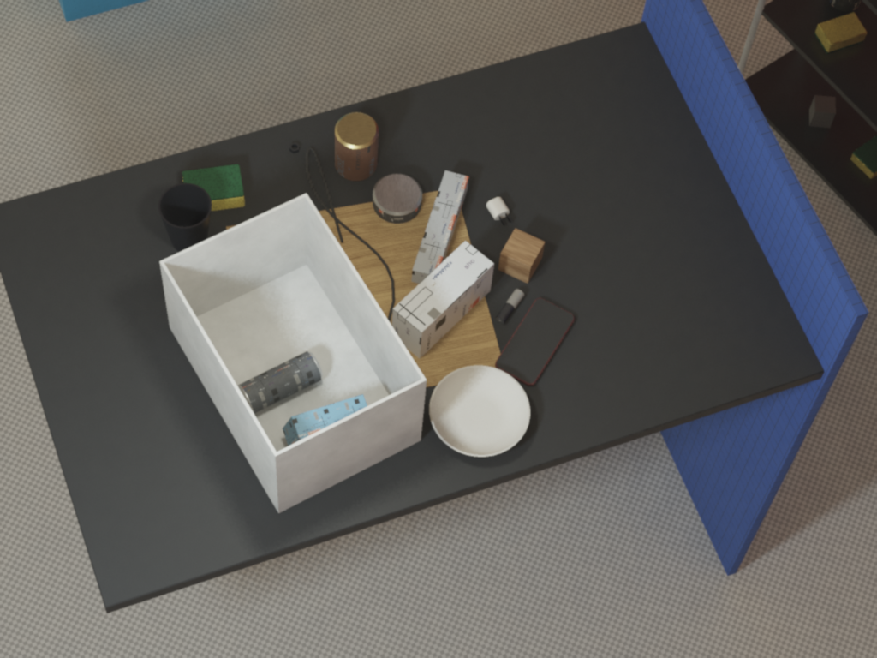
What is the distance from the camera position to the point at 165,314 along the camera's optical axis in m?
3.260

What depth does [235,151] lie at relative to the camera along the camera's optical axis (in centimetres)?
341.7

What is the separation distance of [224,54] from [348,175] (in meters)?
1.367

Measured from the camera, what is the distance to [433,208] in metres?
3.331

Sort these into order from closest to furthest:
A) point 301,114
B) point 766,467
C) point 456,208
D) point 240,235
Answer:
point 240,235, point 456,208, point 766,467, point 301,114

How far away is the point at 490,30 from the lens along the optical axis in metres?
4.716

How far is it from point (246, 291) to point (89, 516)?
46.4 centimetres

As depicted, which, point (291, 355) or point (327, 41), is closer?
point (291, 355)

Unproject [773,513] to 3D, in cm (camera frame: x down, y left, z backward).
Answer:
(39.2, -71.2, -416.0)

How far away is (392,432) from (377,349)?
0.480ft

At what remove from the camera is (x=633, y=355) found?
326.7 centimetres

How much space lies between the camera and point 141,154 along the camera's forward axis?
4504 mm

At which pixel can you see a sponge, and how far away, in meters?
(219,185), 3.336 meters

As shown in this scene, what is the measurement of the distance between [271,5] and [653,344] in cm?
181.8

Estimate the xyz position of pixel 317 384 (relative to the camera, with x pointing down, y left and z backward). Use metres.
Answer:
(0.090, 0.198, -3.207)

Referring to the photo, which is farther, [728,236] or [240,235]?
[728,236]

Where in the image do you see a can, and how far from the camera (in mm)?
(396, 198), 3344 mm

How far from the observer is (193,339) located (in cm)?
308.9

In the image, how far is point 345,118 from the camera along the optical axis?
332.8 centimetres
